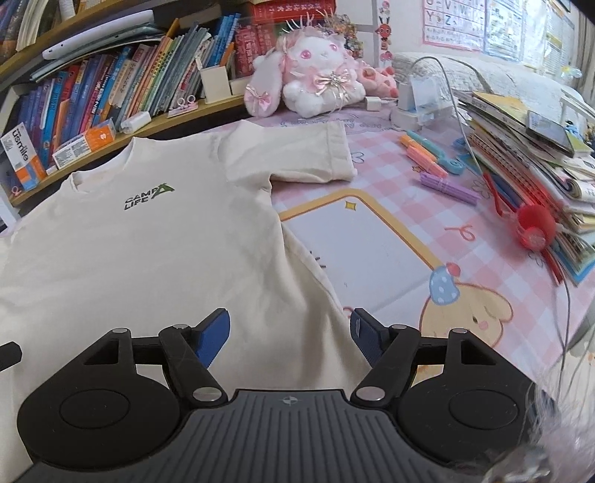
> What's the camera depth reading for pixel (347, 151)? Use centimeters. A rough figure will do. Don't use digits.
Thirty-five centimetres.
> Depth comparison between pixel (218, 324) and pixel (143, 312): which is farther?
Pixel (143, 312).
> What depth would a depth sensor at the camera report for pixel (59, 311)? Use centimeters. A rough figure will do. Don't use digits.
Twenty-two centimetres.
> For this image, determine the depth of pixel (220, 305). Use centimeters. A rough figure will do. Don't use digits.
Twenty-two centimetres.
